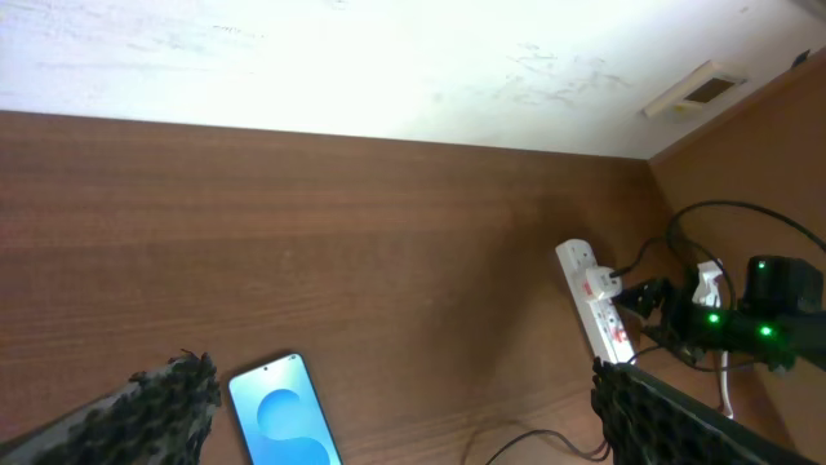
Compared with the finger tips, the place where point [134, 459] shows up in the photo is lower.
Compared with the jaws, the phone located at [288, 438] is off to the left.
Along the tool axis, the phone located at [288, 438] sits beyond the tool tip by 19.6cm.
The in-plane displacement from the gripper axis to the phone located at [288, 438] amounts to 11.7cm left and 27.4cm down.
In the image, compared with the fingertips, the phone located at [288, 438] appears lower.
